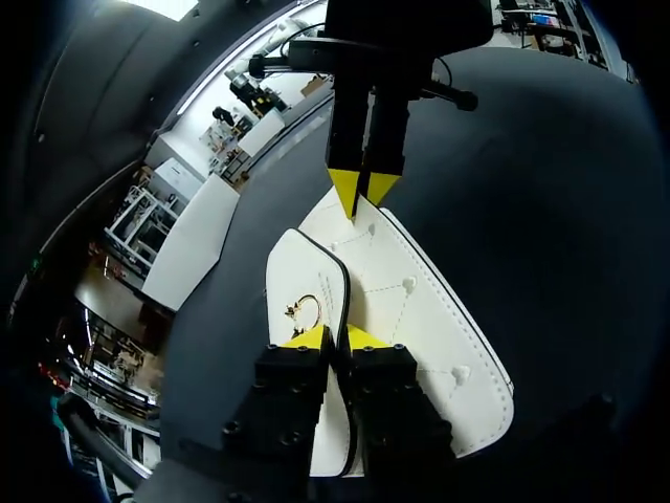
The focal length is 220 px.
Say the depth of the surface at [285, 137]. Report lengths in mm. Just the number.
1075
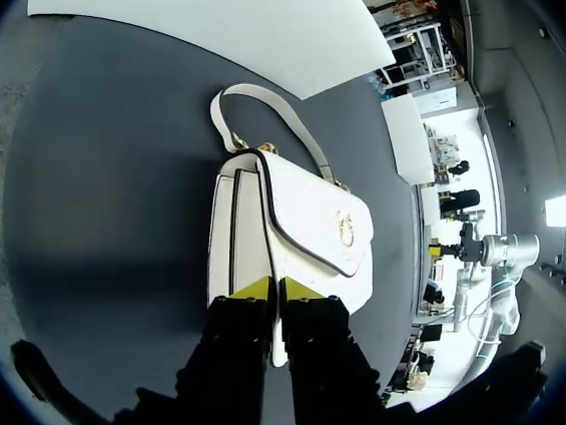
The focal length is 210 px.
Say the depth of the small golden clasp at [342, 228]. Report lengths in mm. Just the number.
168
